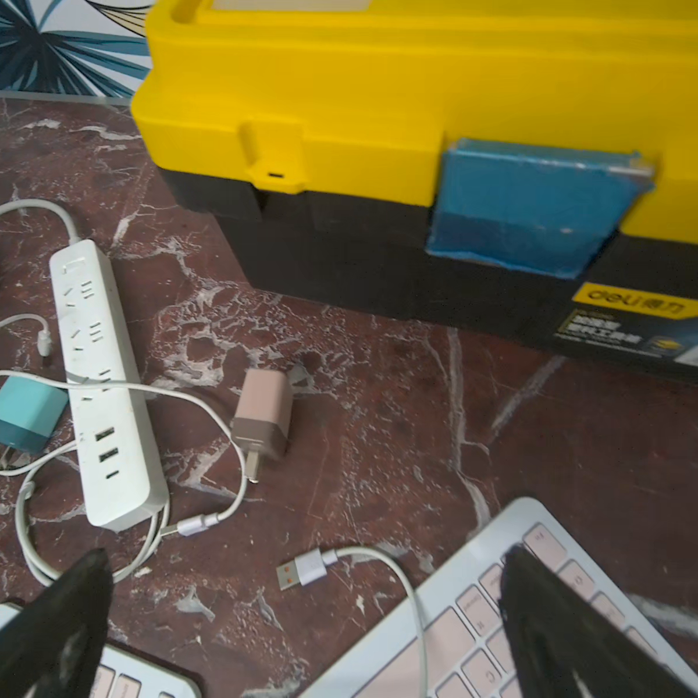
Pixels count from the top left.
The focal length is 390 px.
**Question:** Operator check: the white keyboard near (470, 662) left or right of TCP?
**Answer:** Right

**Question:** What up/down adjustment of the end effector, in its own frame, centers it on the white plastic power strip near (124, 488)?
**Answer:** 9 centimeters down

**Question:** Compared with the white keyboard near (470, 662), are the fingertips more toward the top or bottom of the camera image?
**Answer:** Top

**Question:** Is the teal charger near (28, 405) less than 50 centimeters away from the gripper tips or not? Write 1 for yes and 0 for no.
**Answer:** 1

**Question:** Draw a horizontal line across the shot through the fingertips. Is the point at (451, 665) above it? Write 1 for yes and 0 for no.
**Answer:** 0

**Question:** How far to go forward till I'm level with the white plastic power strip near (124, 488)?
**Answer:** Approx. 11 centimeters

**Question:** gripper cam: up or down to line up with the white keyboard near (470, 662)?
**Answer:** Down

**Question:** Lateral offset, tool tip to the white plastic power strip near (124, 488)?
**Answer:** 11 centimeters to the left

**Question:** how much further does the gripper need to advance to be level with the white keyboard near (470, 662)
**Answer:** Approx. 5 centimeters

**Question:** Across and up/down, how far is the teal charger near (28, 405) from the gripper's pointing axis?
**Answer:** 20 centimeters to the left; 7 centimeters down

